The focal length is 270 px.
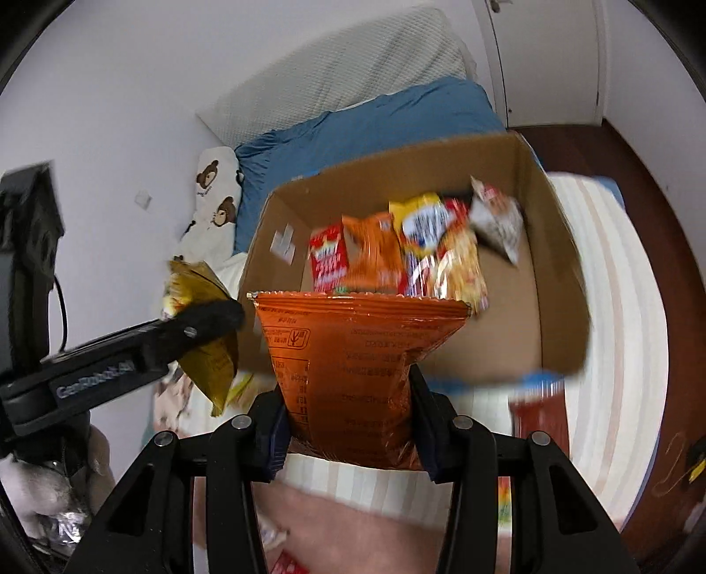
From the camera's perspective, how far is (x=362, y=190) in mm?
353

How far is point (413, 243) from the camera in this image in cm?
33.1

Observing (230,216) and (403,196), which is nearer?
(403,196)

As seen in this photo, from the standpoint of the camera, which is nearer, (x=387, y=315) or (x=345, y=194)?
(x=387, y=315)

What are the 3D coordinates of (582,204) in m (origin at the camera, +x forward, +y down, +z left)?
(0.279, -0.141, -0.326)

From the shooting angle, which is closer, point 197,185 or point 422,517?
point 422,517

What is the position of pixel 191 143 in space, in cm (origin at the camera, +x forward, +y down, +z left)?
(108.4, -85.8, 92.6)

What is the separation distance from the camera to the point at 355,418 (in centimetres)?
8.4

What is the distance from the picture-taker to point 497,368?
27.2cm

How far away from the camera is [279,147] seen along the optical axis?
3.912 feet

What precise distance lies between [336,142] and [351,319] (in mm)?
1141

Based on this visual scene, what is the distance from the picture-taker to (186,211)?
1.094 m

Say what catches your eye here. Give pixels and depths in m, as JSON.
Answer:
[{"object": "orange snack bag", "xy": [353, 367], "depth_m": 0.084}]

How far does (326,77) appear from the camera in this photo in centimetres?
98.3

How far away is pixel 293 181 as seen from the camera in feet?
1.118

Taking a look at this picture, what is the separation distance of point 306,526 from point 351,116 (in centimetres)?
138.8

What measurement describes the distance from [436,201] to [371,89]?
112.3 cm

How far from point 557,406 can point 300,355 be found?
0.280 meters
